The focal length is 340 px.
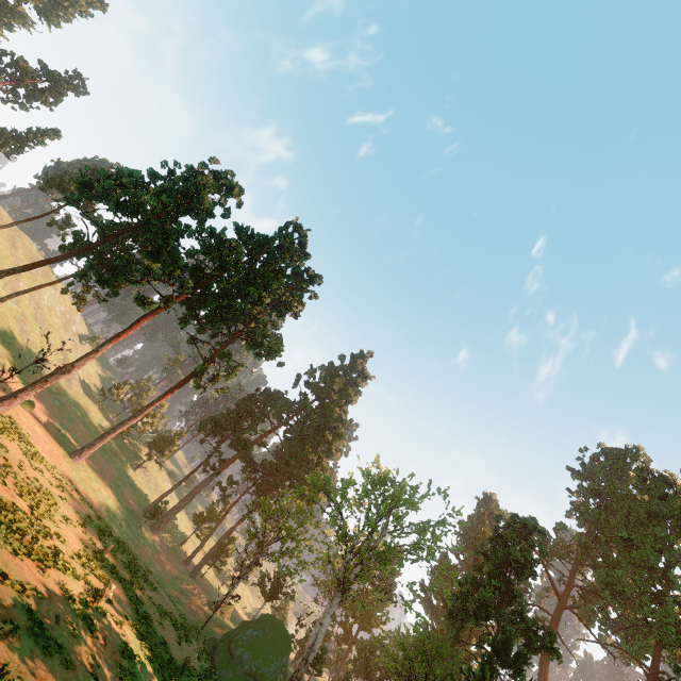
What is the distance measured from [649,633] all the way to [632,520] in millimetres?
11577

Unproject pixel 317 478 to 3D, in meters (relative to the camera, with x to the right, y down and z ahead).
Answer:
(-2.59, 15.58, 38.50)

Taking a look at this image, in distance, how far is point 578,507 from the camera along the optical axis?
55.5m

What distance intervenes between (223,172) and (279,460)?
40.8 metres

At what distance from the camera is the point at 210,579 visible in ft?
175

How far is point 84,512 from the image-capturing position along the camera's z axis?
81.3 ft

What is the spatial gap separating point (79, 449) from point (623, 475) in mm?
75911

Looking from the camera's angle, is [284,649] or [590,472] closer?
[284,649]

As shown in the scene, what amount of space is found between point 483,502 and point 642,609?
3118 cm

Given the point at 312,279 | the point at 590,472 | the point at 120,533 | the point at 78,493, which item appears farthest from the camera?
the point at 590,472

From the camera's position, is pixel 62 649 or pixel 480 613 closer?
pixel 62 649

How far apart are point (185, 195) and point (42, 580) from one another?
34933 mm

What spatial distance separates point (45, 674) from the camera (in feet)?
31.0

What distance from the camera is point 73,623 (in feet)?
41.3

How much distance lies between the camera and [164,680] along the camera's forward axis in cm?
1553

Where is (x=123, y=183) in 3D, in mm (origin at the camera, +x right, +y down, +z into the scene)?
(-18969, -13749, 29828)

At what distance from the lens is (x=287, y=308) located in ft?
153

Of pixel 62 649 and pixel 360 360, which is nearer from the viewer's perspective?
pixel 62 649

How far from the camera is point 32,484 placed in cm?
1959

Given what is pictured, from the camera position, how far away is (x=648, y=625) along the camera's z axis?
114 ft

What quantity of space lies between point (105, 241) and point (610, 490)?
71.2 m

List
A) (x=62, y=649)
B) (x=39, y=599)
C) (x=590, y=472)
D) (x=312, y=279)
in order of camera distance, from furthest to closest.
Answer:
(x=590, y=472) > (x=312, y=279) > (x=39, y=599) > (x=62, y=649)

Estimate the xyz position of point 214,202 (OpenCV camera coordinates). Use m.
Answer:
(-14.85, -16.23, 40.09)
